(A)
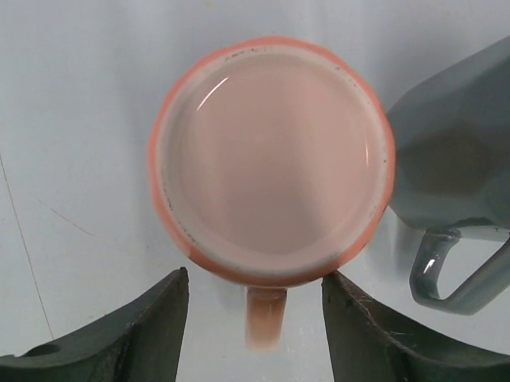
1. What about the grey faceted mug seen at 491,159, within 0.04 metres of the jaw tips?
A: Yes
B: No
B
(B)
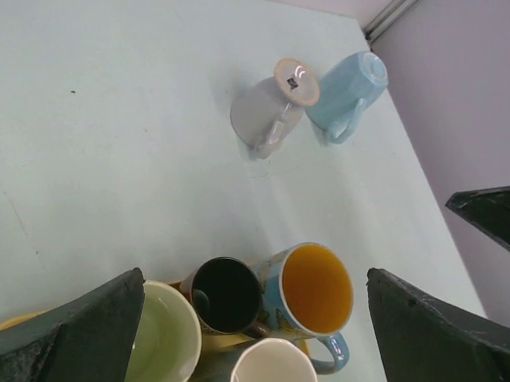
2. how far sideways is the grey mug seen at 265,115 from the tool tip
right 0.012 metres
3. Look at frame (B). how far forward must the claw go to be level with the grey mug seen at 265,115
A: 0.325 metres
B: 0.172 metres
A
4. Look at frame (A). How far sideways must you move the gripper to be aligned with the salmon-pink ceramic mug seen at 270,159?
right 0.005 metres
